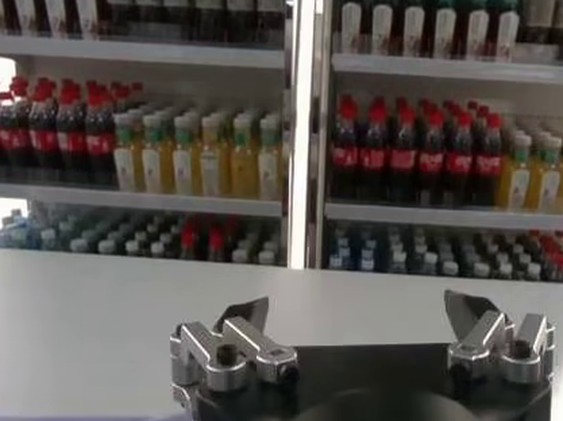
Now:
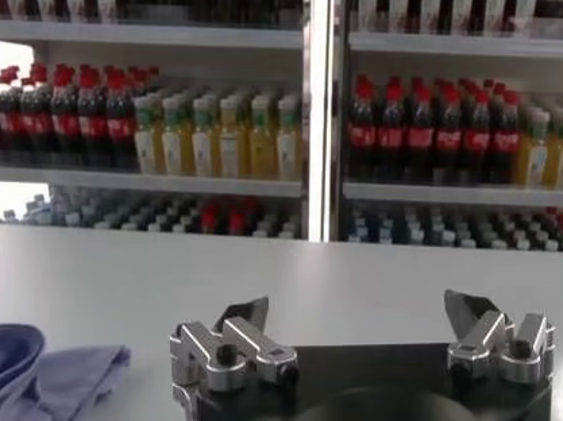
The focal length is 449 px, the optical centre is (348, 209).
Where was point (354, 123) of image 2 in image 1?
[336, 143]
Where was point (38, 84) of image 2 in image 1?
[17, 98]
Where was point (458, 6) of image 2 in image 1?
[441, 29]
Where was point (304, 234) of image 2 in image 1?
[285, 254]
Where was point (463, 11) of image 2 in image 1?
[446, 35]
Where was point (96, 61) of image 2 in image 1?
[79, 76]
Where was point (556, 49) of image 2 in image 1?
[538, 74]
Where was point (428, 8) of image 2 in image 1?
[411, 31]
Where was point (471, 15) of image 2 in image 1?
[454, 39]
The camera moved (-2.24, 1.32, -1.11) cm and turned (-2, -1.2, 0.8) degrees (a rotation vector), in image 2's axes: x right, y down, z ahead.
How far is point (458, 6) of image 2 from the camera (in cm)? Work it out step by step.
Same point in image 1: (441, 29)
Lens distortion: small
Without the rotation = (441, 29) rotated by (2, 1.2, -0.8) degrees = (450, 8)
Disparity in x = 450 - 458 = -8 px, too small to triangulate
Depth by eye ≈ 102.3 cm
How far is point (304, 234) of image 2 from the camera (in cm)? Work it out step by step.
Same point in image 1: (285, 254)
Lens distortion: small
Without the rotation = (285, 254) rotated by (2, 1.2, -0.8) degrees = (295, 239)
Disparity in x = 295 - 304 = -9 px, too small to triangulate
Depth by eye ≈ 104.1 cm
